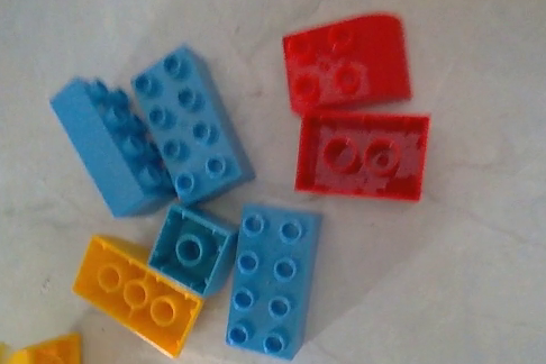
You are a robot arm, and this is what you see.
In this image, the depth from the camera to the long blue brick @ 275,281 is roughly 7 inches.
